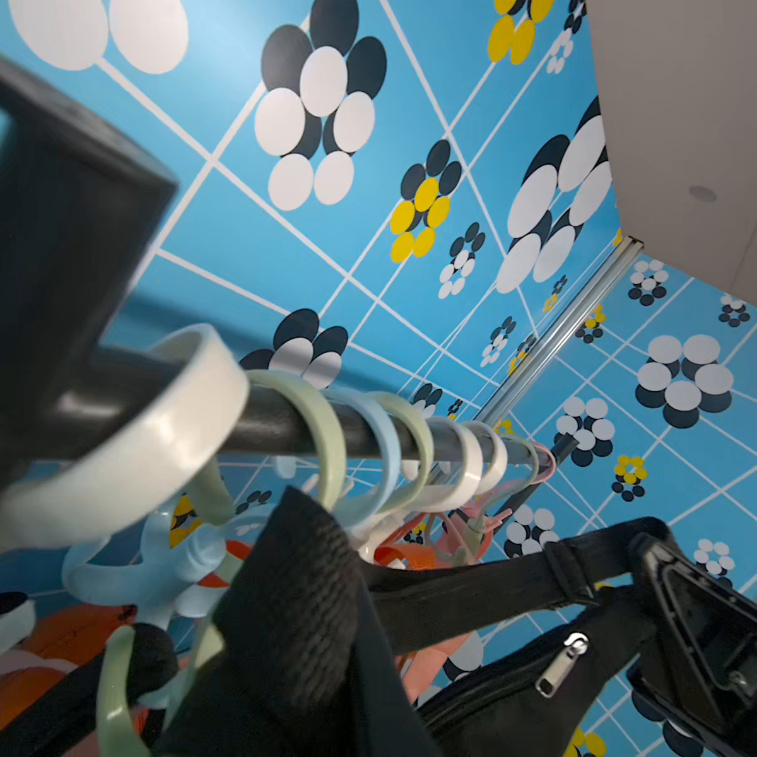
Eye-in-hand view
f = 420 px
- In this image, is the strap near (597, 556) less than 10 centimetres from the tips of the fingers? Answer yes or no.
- no
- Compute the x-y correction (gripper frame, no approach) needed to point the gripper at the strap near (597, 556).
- 15.8 centimetres to the right, 11.7 centimetres down
